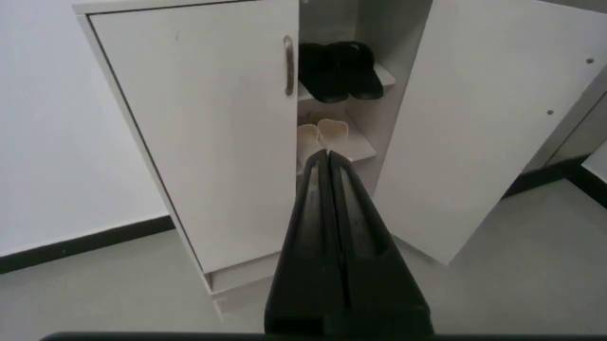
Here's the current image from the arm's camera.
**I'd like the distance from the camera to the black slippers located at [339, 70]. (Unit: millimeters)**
Roughly 589 millimeters.

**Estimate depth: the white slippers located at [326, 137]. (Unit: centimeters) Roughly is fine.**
Roughly 76 centimeters.

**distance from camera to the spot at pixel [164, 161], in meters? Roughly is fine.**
Roughly 0.45 meters.

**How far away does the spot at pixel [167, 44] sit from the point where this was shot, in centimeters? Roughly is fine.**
Roughly 35 centimeters.

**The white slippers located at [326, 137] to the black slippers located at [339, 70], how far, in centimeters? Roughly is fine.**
Roughly 20 centimeters.

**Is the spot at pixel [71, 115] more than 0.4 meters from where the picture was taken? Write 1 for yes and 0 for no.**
1

